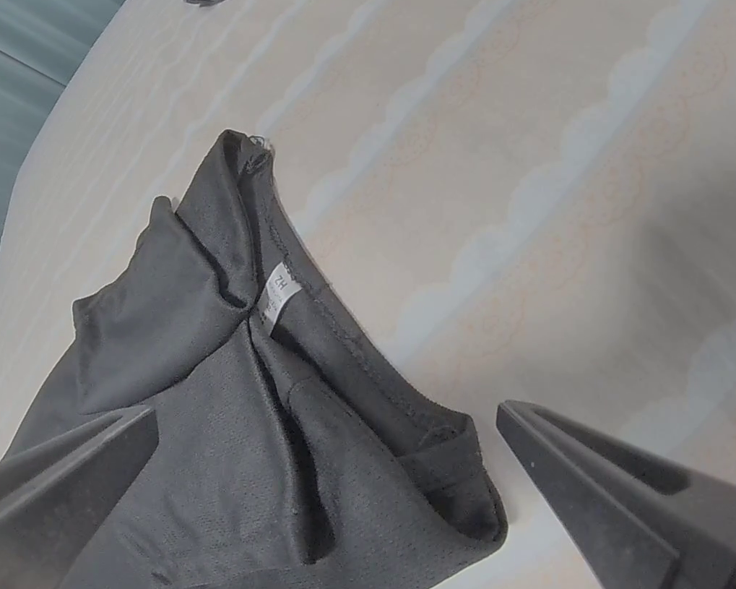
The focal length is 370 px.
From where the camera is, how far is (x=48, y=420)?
0.26m

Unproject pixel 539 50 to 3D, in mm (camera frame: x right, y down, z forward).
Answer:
(73, -94, 126)

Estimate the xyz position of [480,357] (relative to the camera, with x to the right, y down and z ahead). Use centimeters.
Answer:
(3.7, 2.1, 12.2)

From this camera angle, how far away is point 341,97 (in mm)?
178

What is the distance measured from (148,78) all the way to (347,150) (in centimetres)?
36.4

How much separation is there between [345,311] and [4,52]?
178.9cm

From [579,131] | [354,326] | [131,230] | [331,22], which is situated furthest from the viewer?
[131,230]

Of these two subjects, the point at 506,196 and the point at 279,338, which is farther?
the point at 279,338

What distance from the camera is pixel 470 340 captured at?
0.12m

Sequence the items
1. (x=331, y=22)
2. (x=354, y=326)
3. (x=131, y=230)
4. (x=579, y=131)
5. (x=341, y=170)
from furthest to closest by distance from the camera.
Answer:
(x=131, y=230), (x=331, y=22), (x=341, y=170), (x=354, y=326), (x=579, y=131)

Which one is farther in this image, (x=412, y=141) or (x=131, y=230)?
(x=131, y=230)

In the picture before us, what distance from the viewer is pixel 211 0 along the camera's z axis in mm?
295

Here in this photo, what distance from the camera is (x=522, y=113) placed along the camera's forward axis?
12.7cm

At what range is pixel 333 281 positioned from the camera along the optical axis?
159 millimetres

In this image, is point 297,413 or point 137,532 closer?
point 297,413

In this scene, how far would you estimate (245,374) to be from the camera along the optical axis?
154 millimetres

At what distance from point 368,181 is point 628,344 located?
116 millimetres

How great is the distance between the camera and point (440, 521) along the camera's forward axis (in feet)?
0.33

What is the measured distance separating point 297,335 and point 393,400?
49 millimetres

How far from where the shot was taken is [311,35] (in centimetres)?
20.2

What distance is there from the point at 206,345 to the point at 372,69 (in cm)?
16.2

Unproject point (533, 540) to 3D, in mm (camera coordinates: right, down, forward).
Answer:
(51, 75, 102)

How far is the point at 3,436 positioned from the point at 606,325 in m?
0.69
